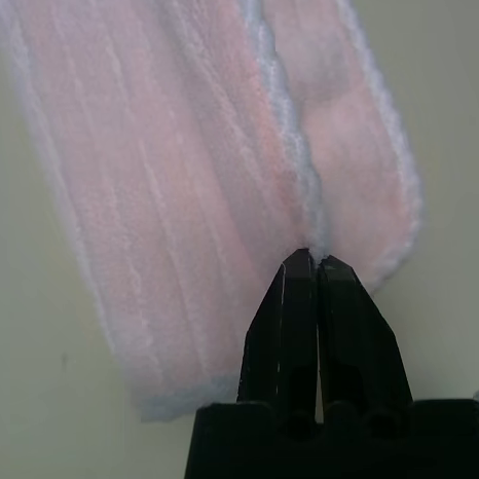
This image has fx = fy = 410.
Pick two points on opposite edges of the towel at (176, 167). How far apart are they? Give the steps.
True span ~ 14.2 cm
Edges: (58, 209), (389, 93)
Span in pixels = sqrt((389 - 58)**2 + (209 - 93)**2) = 351 px
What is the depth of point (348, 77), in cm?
17.2
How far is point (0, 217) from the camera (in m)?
0.14
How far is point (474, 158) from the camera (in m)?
0.19
